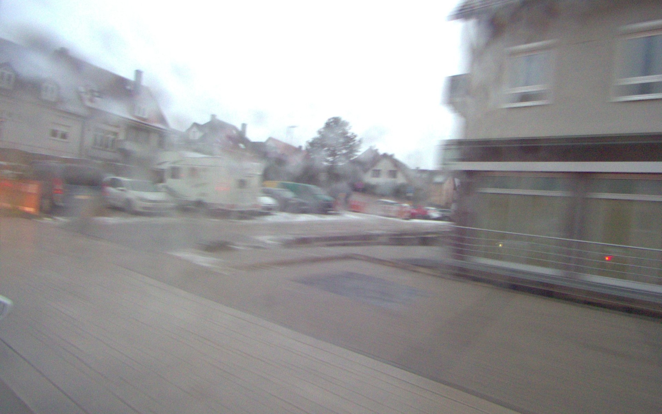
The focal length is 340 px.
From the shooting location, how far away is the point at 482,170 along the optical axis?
30.8 ft

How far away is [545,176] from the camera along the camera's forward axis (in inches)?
341

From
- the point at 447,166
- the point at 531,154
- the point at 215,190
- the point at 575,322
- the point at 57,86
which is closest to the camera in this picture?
the point at 575,322

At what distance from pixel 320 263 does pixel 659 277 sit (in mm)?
7508

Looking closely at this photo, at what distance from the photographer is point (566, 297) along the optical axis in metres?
8.26

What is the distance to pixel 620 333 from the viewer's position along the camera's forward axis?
5.33m

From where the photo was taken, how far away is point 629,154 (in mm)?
7725

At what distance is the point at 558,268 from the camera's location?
845 cm

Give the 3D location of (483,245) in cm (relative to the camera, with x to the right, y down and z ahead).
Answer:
(422, 78, 952)

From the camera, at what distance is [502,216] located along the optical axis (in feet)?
30.4

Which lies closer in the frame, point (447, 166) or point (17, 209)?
point (17, 209)

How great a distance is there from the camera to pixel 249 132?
8.43m

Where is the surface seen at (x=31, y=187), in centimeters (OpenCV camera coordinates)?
(-930, -87, 1050)

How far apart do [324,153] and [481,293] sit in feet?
168

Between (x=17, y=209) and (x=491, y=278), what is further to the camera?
(x=17, y=209)

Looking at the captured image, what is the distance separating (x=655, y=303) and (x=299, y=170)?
3570 cm

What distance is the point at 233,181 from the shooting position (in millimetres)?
15920

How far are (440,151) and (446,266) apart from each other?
695 cm

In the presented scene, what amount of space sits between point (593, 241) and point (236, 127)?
8966mm

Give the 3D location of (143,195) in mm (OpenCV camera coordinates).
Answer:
(-7946, -861, 14306)

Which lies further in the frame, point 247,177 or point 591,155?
point 247,177

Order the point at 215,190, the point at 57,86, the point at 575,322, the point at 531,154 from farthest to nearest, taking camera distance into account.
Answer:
the point at 57,86 → the point at 215,190 → the point at 531,154 → the point at 575,322

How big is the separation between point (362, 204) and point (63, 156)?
27433 millimetres
